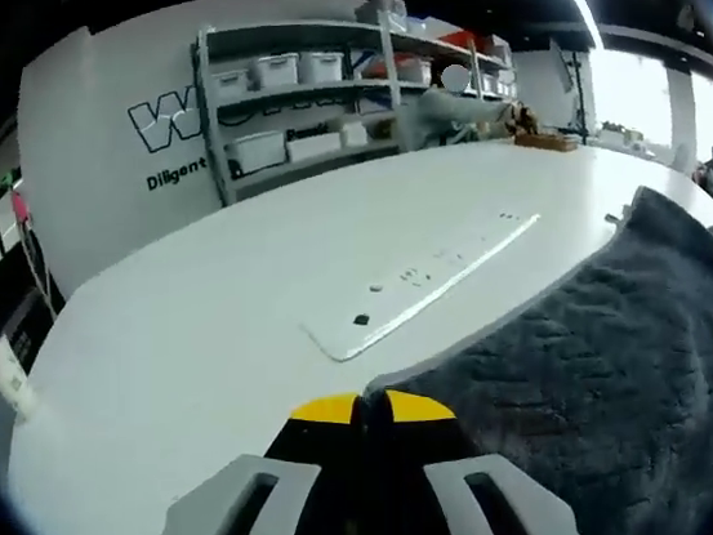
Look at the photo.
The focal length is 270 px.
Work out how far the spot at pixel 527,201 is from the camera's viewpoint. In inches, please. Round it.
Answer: About 13 inches.
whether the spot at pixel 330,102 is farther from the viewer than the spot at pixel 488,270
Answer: Yes.
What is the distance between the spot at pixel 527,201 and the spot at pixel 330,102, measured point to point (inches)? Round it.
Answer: About 102 inches.
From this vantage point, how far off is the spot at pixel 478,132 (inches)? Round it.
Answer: About 52 inches.
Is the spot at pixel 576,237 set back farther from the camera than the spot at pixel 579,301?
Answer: Yes.
